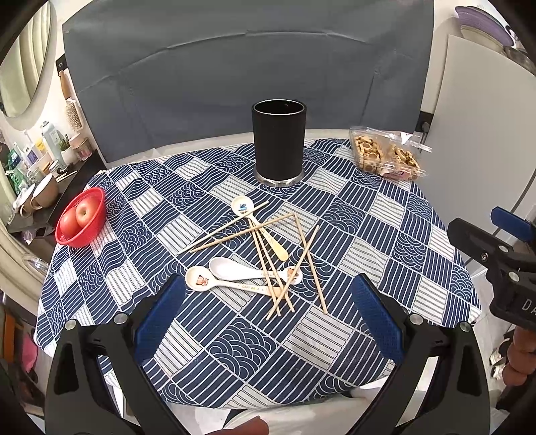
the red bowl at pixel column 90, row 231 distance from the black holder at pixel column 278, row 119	0.45 m
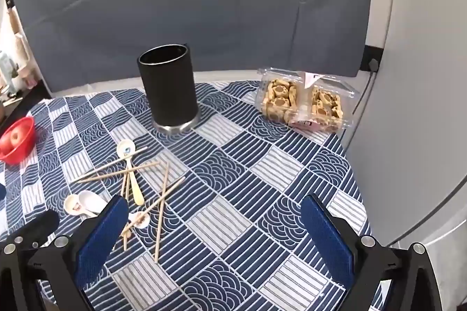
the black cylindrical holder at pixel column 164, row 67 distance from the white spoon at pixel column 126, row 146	0.19 m
